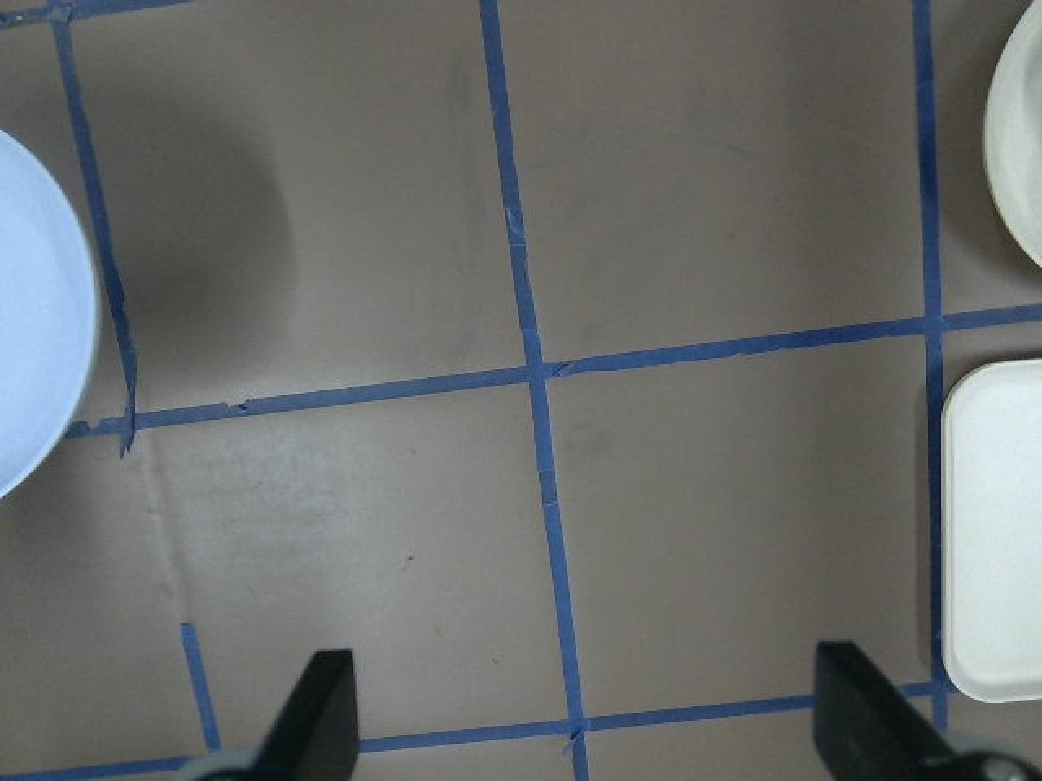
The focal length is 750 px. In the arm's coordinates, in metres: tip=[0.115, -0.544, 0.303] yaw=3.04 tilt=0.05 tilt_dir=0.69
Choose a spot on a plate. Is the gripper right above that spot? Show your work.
Plate: pixel (49, 283)
Spot straight below the gripper: (562, 421)
Offset right in the image ≈ -0.298 m
Offset up in the image ≈ 0.091 m
Image right, in the arm's axes = (cos(yaw), sin(yaw)) = (cos(3.04), sin(3.04)) = (-0.995, 0.101)
Image up, in the arm's axes = (-sin(yaw), cos(yaw)) = (-0.101, -0.995)
Move = offset right · image right + offset up · image up = -0.298 · (-0.995, 0.101) + 0.091 · (-0.101, -0.995) = (0.287, -0.121) m
Goal = tip + move = (0.115, -0.544) + (0.287, -0.121) = (0.402, -0.665) m
Distance to move = √(0.287² + (-0.121)²) = 0.311 m
Lined up (within 0.02 m)? 0.311 ≥ 0.02, so no
